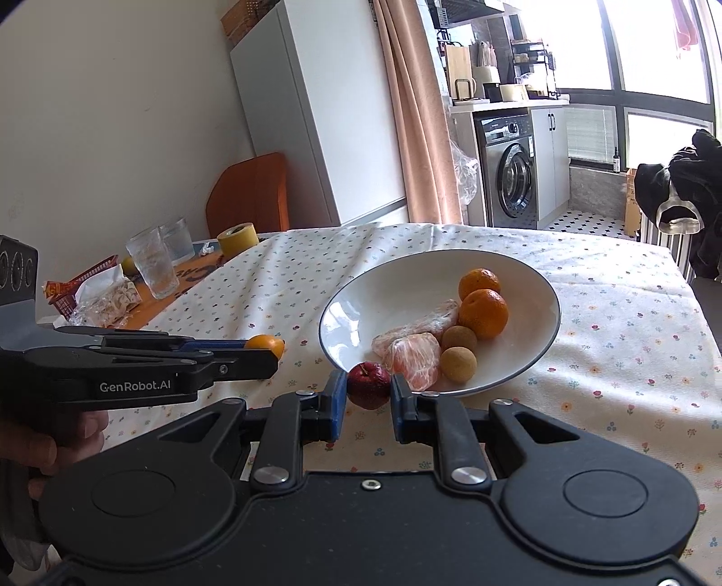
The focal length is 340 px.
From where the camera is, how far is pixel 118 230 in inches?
42.07

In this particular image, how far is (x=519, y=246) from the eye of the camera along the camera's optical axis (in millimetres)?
429

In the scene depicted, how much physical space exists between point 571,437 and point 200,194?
1.53 metres

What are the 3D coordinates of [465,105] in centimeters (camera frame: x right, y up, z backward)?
(45.0, 92.4, -138.2)

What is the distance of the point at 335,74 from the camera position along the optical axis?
948 millimetres

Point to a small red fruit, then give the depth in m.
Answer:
[369,383], 0.132 m

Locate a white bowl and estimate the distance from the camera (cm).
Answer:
(361, 306), 33.8 cm

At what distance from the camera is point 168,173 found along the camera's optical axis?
115.5 centimetres

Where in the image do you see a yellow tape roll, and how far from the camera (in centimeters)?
[238,238], 61.9 centimeters

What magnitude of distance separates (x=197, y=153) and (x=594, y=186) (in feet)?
8.83

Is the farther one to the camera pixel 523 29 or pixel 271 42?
pixel 523 29

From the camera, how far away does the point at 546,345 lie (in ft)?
0.69

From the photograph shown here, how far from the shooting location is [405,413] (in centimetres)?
9.6

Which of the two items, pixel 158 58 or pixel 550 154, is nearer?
pixel 158 58

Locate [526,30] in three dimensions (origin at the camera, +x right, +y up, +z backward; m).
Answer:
(1.286, 2.206, -1.890)

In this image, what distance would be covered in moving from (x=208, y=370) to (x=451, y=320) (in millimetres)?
205

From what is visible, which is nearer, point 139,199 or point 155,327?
point 155,327

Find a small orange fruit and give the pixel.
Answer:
(266, 345)

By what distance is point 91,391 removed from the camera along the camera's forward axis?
9.3 centimetres

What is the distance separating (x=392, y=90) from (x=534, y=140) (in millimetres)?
1200

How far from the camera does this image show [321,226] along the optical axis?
121.5 cm
